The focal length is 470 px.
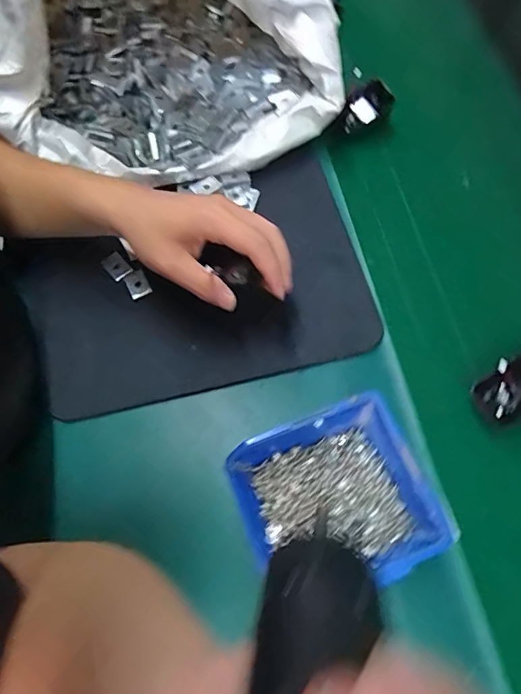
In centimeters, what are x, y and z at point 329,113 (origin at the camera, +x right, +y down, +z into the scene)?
(6.9, -23.4, 47.0)

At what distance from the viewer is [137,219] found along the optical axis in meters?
0.35

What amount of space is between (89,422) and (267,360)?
16.0 centimetres

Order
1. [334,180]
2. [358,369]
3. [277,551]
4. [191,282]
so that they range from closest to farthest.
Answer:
[277,551] < [191,282] < [358,369] < [334,180]

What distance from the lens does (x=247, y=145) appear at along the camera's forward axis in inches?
18.98

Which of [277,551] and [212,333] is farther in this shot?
[212,333]

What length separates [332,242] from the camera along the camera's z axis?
0.46 m

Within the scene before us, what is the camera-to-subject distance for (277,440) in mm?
356

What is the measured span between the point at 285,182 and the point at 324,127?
0.07m

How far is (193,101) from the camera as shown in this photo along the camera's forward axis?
1.653ft

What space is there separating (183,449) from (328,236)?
0.24 m

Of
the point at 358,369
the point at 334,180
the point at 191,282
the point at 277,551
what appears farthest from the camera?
the point at 334,180

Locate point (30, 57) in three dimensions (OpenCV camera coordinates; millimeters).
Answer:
(-202, -254, 412)

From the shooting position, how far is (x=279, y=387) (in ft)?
1.32

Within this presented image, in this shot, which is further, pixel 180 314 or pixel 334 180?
pixel 334 180

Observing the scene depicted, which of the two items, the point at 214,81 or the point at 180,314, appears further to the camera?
the point at 214,81

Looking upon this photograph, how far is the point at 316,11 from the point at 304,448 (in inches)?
15.91

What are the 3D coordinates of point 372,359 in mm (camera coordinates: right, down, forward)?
(98, 11, 409)

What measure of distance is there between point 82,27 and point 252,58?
0.20 metres

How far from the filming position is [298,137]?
48.8 centimetres

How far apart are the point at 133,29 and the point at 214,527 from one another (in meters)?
0.54

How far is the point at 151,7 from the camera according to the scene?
21.19 inches

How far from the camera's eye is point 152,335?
42.6 cm
